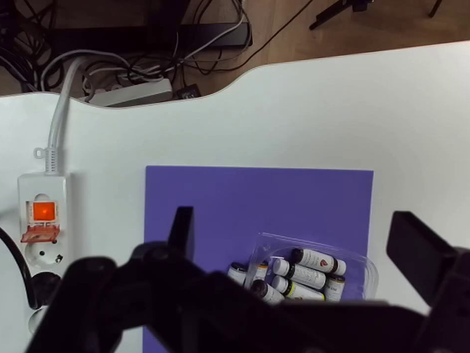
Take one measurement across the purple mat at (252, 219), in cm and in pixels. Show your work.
Real span ≈ 32.2 cm
Endpoints: (144, 217), (368, 222)
Span in the image = √((368 - 144)² + (222 - 217)²) = 224 px
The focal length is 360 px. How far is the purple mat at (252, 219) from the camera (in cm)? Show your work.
Distance = focal length · real span / span in the image = 360 · 32.2 / 224 = 51.8 cm
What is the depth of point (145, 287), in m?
0.112
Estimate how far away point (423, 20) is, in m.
1.491
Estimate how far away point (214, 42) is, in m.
1.291
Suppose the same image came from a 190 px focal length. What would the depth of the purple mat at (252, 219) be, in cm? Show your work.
Distance = focal length · real span / span in the image = 190 · 32.2 / 224 = 27.3 cm
